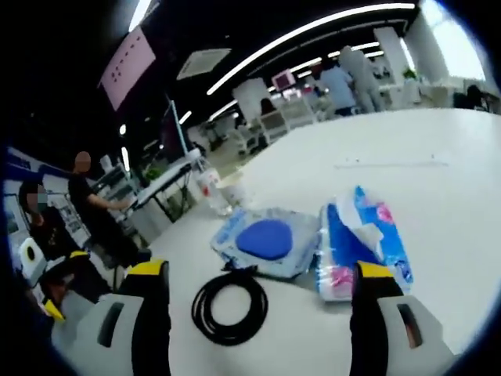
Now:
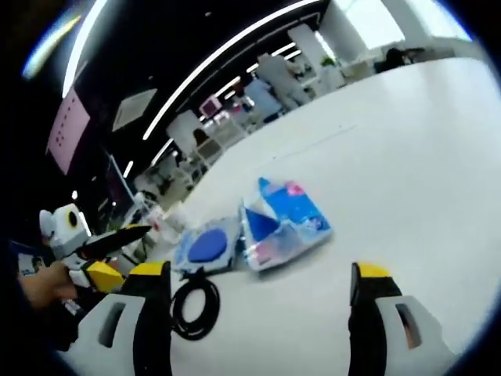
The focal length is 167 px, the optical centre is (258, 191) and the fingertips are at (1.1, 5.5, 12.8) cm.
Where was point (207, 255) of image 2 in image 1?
[263, 251]
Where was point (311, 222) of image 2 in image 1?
[399, 265]
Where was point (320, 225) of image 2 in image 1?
[405, 274]
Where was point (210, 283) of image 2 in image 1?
[258, 286]
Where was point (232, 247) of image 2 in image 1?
[303, 258]
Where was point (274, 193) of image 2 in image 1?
[365, 210]
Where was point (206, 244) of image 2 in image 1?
[264, 235]
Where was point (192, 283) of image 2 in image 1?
[233, 277]
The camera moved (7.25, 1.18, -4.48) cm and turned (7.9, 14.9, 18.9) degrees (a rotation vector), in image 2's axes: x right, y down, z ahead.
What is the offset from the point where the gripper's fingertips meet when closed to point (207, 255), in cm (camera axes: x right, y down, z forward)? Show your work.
Same point in image 1: (263, 251)
Lens distortion: too large to triangulate
Depth by eye: about 26.8 cm
Right of the camera: about -9.1 cm
Down from the camera: about 11.3 cm
Offset = (right, down, depth) - fingertips = (-9.1, 11.3, 26.8) - (1.1, 5.5, 12.8) = (-10.2, 5.8, 14.0) cm
Would the fingertips close on that exact spot? no
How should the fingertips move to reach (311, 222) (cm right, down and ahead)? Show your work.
Same point in image 1: (399, 265)
Lens distortion: too large to triangulate
Depth by eye: about 18.5 cm
Right of the camera: about 6.1 cm
Down from the camera: about 3.5 cm
Offset = (right, down, depth) - fingertips = (6.1, 3.5, 18.5) - (1.1, 5.5, 12.8) = (5.0, -2.0, 5.7) cm
Would the fingertips close on that exact spot? no
